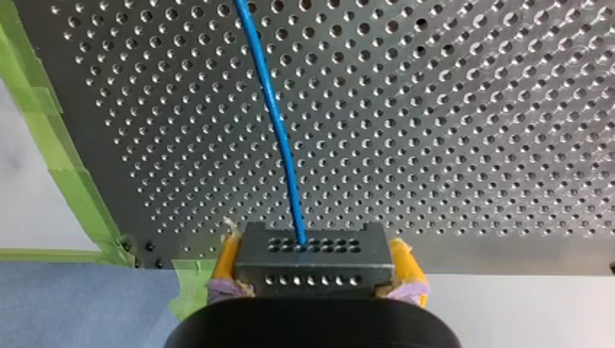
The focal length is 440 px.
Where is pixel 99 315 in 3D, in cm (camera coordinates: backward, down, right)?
(-67.5, 19.9, -32.3)

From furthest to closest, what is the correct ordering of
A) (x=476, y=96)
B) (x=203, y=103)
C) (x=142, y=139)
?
1. (x=142, y=139)
2. (x=203, y=103)
3. (x=476, y=96)

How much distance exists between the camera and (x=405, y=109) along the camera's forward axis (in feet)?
1.18

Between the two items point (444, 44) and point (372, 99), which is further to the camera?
point (372, 99)

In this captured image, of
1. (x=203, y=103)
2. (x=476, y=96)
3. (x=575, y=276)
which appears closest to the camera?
(x=476, y=96)

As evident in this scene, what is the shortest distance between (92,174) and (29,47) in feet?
0.44

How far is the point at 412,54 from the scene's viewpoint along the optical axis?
1.063 ft

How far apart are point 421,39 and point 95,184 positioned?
1.131 ft

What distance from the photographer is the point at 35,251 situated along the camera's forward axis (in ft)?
1.80

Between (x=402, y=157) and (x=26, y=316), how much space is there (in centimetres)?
62.6

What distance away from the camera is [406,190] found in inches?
16.14

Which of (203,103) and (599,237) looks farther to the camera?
(599,237)

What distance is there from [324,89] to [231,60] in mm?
76

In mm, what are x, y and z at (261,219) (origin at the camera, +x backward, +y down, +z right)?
(-456, 35, -50)

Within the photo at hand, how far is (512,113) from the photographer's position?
1.138 feet

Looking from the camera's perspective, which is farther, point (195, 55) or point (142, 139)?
point (142, 139)

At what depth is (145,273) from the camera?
66.2 cm

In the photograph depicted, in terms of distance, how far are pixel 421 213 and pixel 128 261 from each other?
1.135 feet

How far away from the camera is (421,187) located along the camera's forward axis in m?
0.41

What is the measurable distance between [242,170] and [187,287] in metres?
0.21

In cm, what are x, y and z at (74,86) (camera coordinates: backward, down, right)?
(-37.4, -8.5, -20.0)

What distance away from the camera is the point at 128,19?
330mm

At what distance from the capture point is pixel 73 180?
44.8 centimetres
